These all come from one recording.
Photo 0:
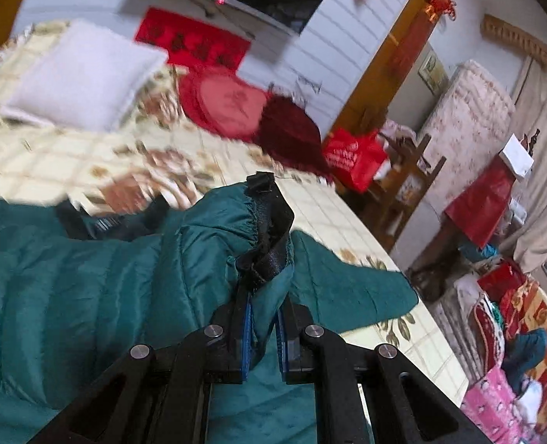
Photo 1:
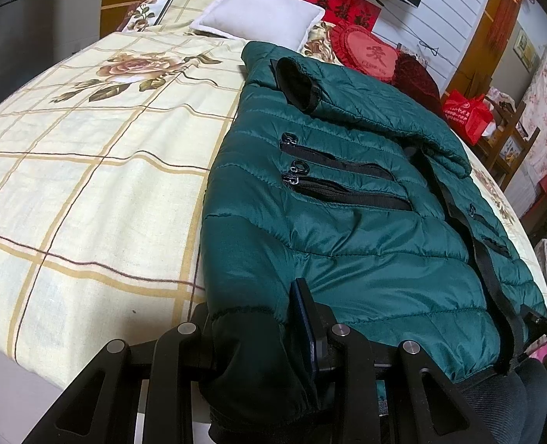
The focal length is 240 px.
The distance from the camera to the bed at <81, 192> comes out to 133mm.
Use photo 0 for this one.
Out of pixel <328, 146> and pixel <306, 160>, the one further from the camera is pixel <328, 146>.
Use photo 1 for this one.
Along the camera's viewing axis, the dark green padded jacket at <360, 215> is 142mm out.
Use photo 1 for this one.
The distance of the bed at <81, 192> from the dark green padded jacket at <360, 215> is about 194mm.
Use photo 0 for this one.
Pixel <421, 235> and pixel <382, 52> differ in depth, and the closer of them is pixel <382, 52>.
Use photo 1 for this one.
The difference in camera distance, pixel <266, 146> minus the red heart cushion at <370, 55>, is -751mm.
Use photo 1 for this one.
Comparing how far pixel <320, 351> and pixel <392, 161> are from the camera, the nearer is pixel <320, 351>.
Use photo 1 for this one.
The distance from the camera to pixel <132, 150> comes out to 171mm.
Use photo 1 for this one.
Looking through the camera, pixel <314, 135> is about 199mm away.
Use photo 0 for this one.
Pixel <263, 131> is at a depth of 984mm.
